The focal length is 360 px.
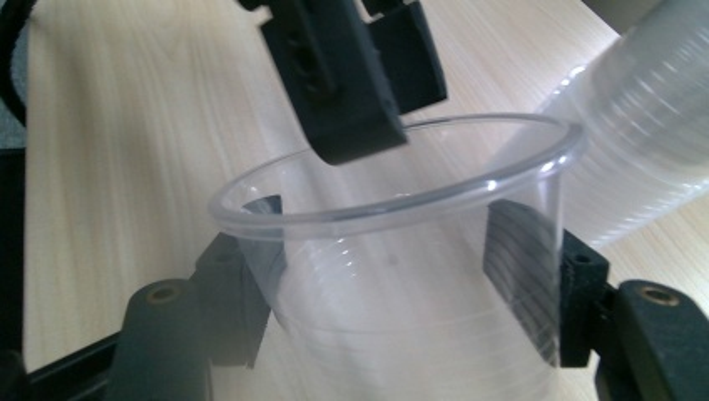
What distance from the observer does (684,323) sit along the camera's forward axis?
0.059m

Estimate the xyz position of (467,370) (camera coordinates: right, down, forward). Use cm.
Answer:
(2.4, 3.5, 7.4)

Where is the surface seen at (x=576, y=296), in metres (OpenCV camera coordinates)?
(0.047, 0.020, 0.075)

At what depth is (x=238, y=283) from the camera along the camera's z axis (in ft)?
0.253

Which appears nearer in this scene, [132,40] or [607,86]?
[607,86]

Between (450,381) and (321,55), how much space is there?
7.6 centimetres

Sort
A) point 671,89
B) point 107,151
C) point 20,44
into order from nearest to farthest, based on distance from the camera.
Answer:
point 671,89
point 107,151
point 20,44

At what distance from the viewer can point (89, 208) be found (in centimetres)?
16.6

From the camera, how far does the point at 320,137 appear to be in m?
0.090

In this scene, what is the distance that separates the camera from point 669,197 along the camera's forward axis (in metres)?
0.145

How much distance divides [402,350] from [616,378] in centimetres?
3.9

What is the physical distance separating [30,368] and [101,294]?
31 mm

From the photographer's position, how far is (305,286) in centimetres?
7.4

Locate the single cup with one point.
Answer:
(402, 276)

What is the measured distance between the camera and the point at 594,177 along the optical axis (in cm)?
14.6

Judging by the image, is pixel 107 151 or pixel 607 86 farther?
pixel 107 151

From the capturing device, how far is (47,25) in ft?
0.712

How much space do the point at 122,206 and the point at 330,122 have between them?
0.133 meters
